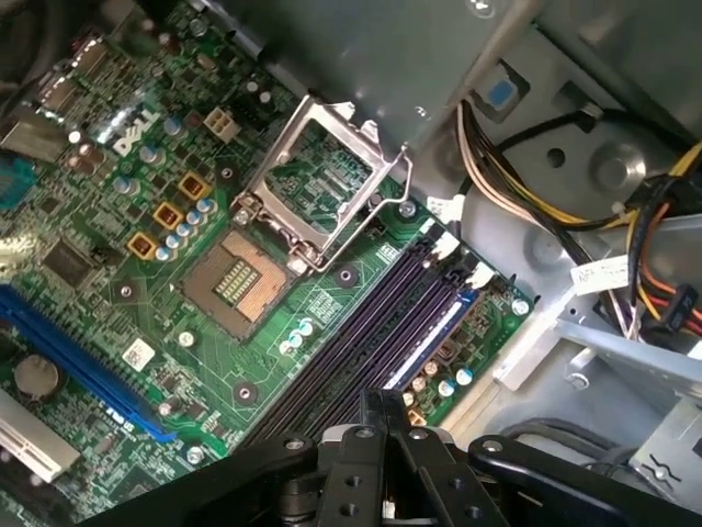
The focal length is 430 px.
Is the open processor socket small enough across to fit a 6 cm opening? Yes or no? yes
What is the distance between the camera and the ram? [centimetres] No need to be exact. 19
